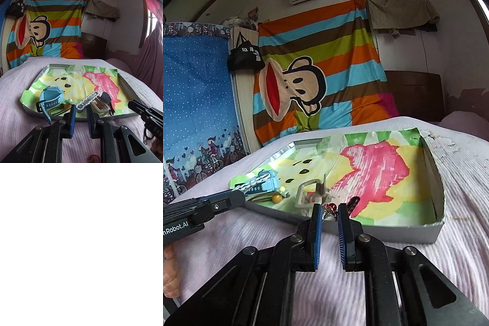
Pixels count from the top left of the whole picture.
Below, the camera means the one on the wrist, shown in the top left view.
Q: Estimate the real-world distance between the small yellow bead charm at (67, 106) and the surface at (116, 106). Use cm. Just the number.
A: 15.2
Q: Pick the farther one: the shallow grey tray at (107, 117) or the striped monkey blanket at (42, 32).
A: striped monkey blanket
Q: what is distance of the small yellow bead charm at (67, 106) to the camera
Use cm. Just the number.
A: 17.5
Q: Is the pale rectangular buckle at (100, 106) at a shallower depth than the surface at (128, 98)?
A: yes
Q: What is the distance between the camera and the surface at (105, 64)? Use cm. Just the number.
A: 46.3
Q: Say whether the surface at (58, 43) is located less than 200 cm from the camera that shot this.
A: yes
